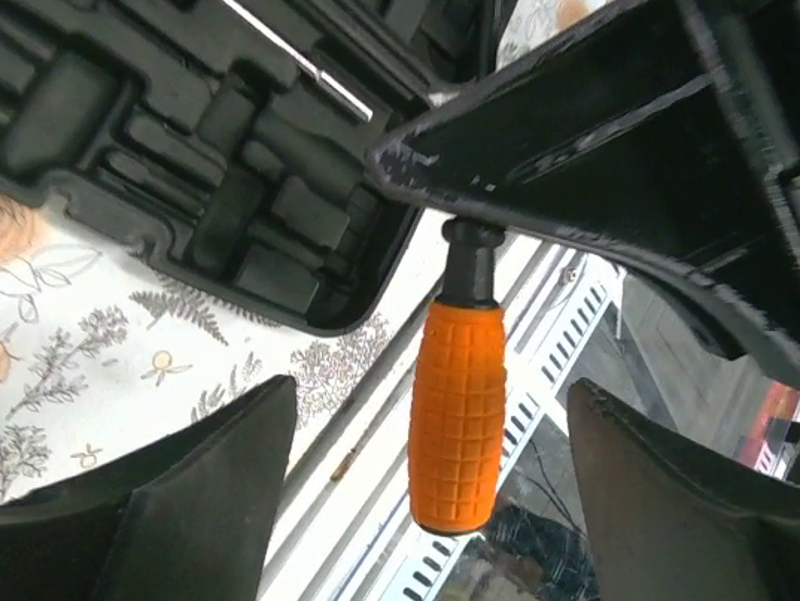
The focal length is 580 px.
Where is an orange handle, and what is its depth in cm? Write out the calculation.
Position in the image: (458, 415)
Endpoints: (448, 534), (466, 308)
Apparent size = √((466 - 448)² + (534 - 308)²) = 227 px
Physical size ≈ 6.1 cm
Depth = focal length · physical size / apparent size = 580 · 6.1 / 227 = 15.6 cm
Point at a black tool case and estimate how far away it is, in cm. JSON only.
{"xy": [122, 97], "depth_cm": 23.5}
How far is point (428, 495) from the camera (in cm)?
15.5
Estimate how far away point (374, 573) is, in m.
0.34
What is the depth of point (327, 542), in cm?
32.5
